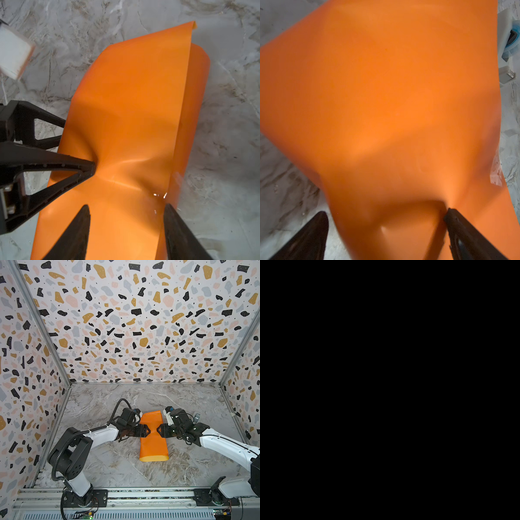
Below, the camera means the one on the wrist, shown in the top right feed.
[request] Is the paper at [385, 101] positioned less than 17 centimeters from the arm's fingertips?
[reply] Yes
